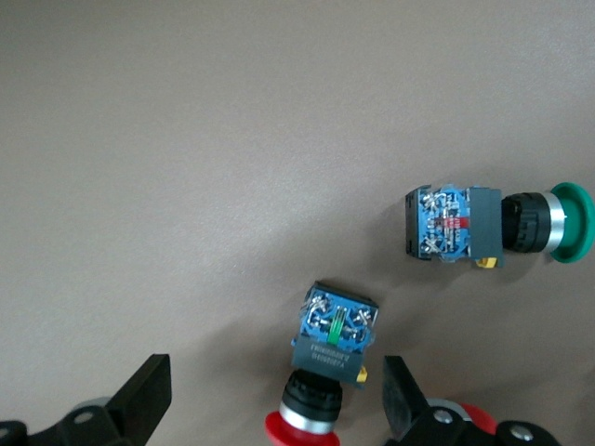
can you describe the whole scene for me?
a camera looks down at a plain greyish surface with a few push button switches lying on it. one has a green cap and another near the bottom middle has a red cap, with a bit of another red one showing behind the gripper on the right. two black gripper fingers reach in from the bottom edge, and most of the left and top of the view is empty.

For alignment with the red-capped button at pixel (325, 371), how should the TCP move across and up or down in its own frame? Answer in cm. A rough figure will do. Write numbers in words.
right: two centimetres, down: one centimetre

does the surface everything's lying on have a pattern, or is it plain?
plain, no pattern

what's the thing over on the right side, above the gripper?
a green push button switch

